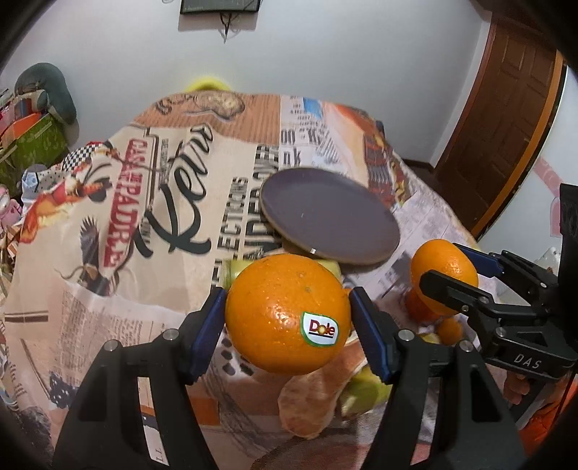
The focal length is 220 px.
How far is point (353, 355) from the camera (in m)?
0.14
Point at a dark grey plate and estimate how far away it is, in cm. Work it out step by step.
Location: (322, 211)
Edge pixels: (263, 184), (396, 247)
Span in pixels = sqrt((396 - 263)^2 + (247 - 184)^2) = 147 px
Actual span ≈ 18.7 cm
Depth = focal length * actual span / span in pixels = 220 * 18.7 / 147 = 28.0 cm
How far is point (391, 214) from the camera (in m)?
0.31
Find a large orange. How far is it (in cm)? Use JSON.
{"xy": [288, 310], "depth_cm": 8.8}
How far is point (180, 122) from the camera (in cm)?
36.3
